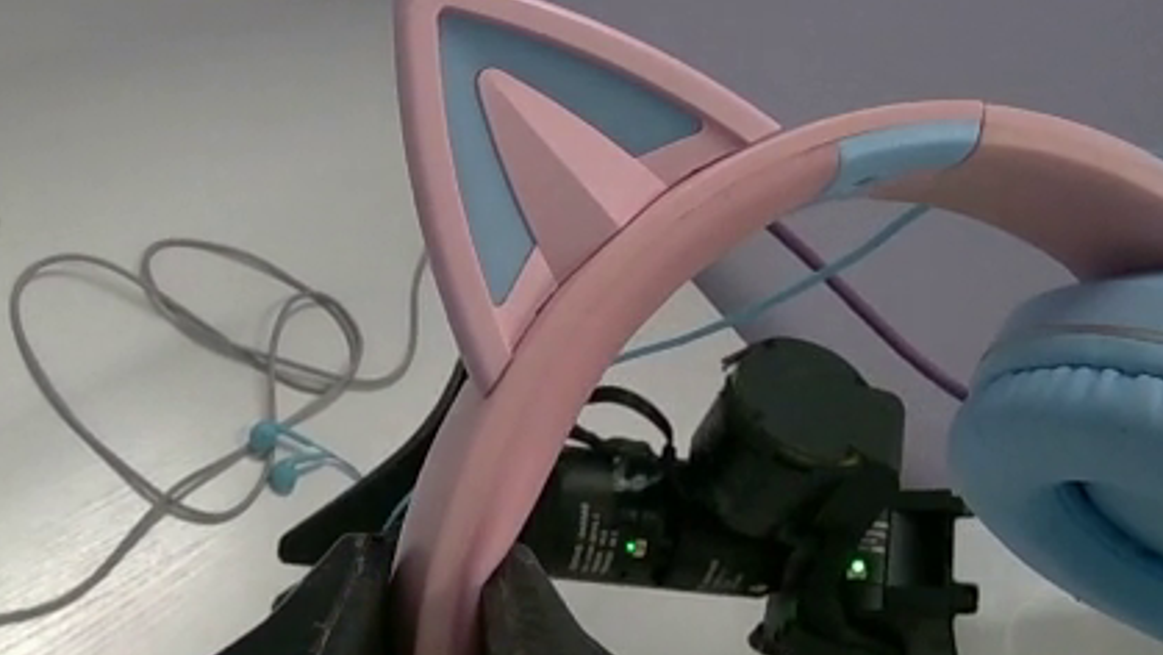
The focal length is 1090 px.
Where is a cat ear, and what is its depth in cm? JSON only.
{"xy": [545, 126], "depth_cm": 13.9}
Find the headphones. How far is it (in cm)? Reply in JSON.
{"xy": [1139, 451], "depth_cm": 15.7}
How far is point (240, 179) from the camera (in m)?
0.72
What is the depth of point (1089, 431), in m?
0.16
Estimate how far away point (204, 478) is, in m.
0.60
